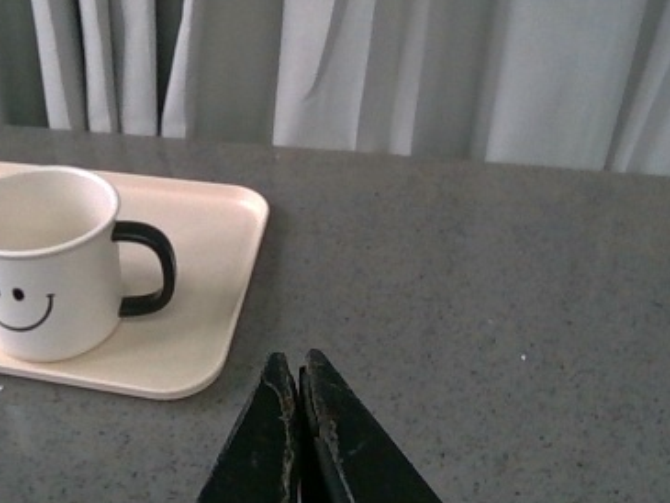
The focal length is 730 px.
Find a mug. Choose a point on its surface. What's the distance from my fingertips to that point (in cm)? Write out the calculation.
Where the fingertips would meet: pixel (294, 373), depth ≈ 10.0 cm
Mug: pixel (39, 232), depth ≈ 47.9 cm
Ahead = object depth - fingertip depth = 47.9 - 10.0 = 37.9 cm
Right of the fingertips ≈ -13.8 cm
Down from the fingertips ≈ -0.7 cm
Straight-line distance = √(ahead² + right² + down²) = √(37.9² + (-13.8)² + (-0.7)²) = 40.3 cm
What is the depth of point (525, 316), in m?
0.475
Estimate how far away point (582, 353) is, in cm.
44.6
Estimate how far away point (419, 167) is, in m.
0.651
